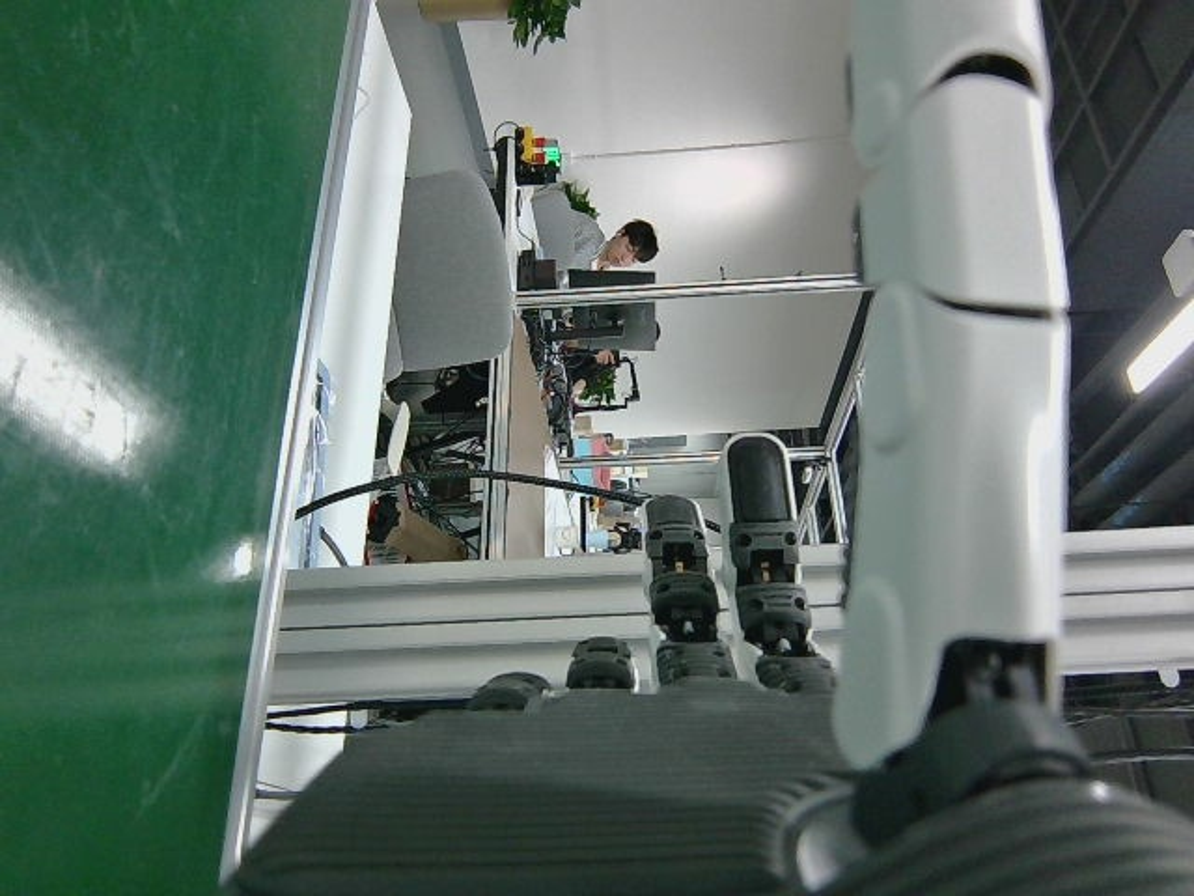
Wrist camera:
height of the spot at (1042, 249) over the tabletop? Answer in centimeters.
About 16.4 cm

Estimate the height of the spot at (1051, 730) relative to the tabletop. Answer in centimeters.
About 15.9 cm

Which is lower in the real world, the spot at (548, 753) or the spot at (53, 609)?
The spot at (53, 609)

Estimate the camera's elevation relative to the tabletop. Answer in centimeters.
About 13.2 cm

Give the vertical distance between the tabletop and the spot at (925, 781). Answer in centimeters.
About 15.1 cm

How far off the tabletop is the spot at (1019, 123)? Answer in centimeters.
About 16.4 cm

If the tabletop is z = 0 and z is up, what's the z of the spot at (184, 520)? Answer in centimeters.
About 0.0 cm

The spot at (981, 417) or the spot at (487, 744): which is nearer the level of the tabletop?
The spot at (487, 744)

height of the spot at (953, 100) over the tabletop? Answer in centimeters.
About 15.9 cm

